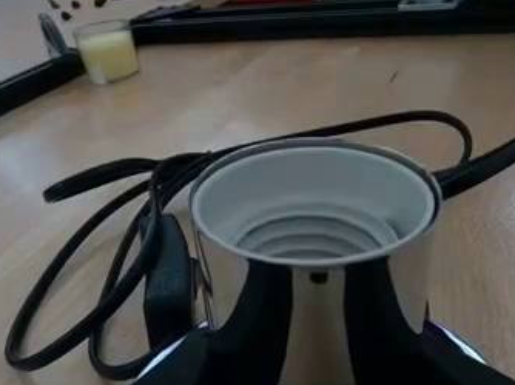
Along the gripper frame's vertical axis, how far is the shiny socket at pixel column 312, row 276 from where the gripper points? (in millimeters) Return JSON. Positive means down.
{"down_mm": -29}

